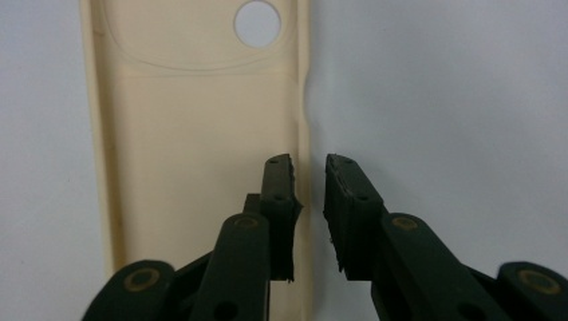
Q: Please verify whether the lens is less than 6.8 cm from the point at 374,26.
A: Nope
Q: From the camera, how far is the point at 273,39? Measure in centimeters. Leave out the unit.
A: 11.0
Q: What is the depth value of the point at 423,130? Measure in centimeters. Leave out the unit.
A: 11.3
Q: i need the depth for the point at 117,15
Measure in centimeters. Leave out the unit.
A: 11.0
